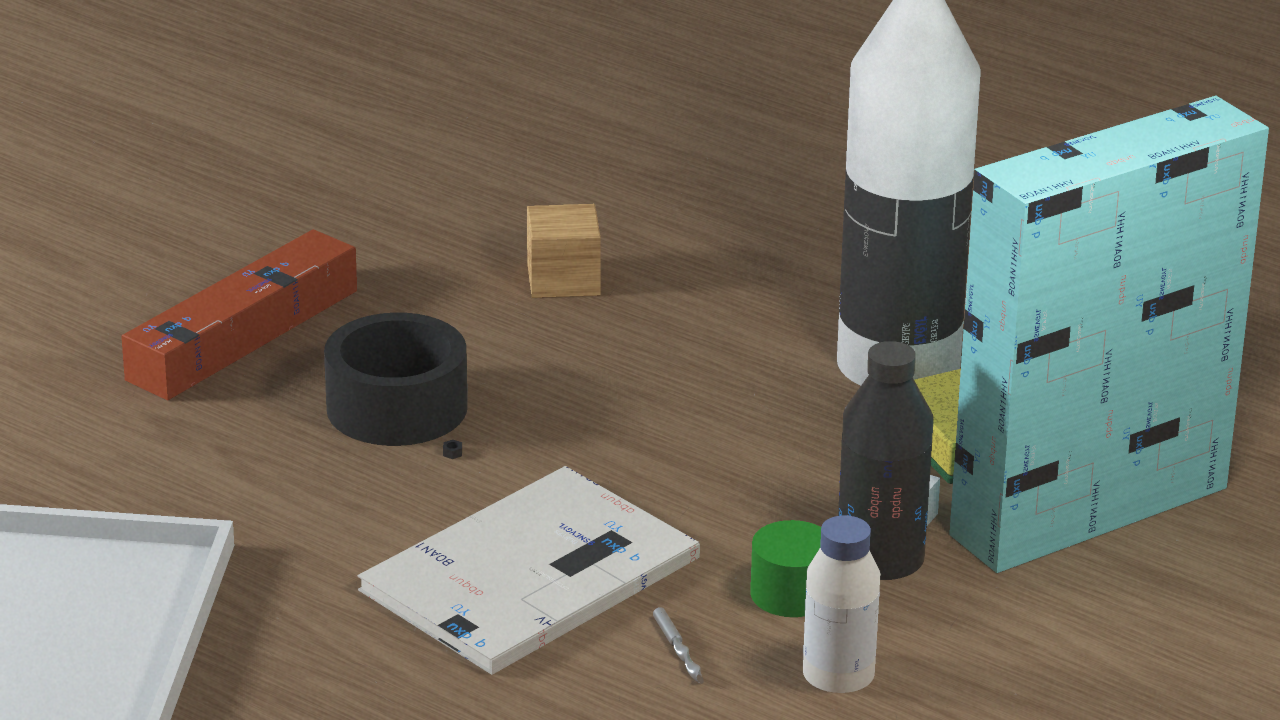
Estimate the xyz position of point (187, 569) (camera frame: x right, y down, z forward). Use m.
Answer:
(-0.292, 0.135, 2.282)

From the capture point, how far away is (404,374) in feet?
8.161

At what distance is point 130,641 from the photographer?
2.214 metres

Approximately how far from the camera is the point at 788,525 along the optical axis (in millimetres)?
2269

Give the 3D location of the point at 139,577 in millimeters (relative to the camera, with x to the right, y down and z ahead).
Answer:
(-322, 140, 2274)

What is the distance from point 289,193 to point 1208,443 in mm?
767

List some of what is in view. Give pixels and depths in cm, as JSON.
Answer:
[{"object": "nut", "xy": [452, 449], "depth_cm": 240.0}]

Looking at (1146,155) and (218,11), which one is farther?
(218,11)

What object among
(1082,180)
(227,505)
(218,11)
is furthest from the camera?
(218,11)

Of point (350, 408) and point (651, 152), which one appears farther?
point (651, 152)

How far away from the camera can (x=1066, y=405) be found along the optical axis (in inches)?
88.77

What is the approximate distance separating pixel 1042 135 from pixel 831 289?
1.000ft

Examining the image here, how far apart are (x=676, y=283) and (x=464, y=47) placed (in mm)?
423

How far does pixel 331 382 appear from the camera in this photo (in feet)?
7.935

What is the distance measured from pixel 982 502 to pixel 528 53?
0.796 m

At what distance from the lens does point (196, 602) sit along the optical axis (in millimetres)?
2223

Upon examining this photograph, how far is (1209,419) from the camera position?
7.672 ft

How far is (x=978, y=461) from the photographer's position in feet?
7.463
